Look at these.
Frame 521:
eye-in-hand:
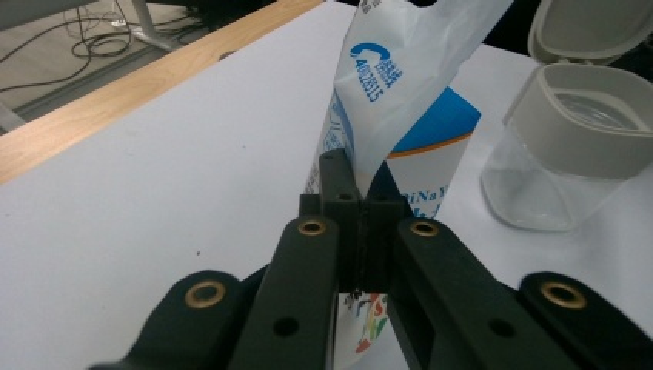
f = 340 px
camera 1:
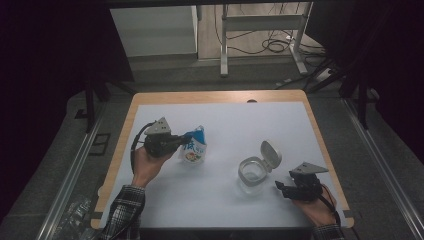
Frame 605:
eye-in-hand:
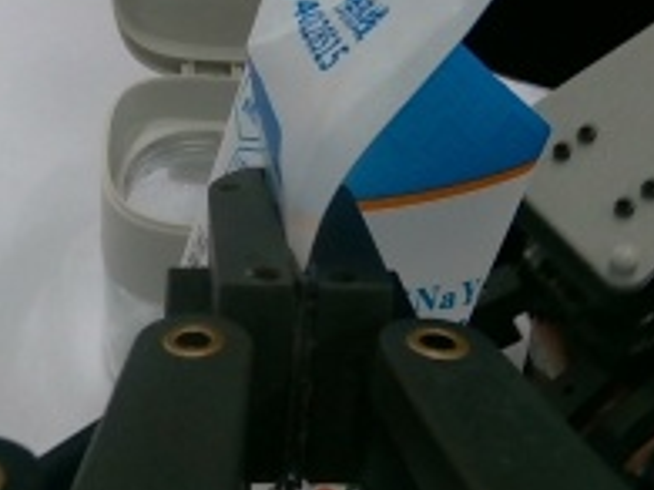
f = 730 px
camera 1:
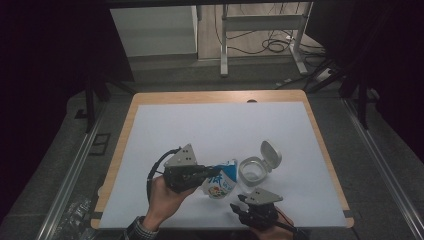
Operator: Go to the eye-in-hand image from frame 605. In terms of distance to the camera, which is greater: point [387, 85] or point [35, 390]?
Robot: point [35, 390]
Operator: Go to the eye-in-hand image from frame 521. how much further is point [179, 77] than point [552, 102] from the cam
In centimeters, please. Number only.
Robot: 21.8
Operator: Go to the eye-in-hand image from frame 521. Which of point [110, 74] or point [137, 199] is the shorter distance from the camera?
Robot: point [137, 199]
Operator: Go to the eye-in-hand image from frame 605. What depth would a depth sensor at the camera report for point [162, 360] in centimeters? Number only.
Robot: 7.3
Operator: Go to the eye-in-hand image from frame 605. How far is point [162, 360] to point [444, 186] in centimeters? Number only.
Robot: 6.9
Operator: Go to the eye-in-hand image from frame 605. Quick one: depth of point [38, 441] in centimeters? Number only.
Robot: 25.8
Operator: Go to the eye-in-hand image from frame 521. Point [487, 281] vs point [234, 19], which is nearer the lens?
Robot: point [487, 281]
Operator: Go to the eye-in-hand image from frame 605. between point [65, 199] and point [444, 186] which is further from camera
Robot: point [65, 199]
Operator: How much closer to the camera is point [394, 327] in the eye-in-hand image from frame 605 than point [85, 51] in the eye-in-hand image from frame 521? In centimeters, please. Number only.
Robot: 158.0
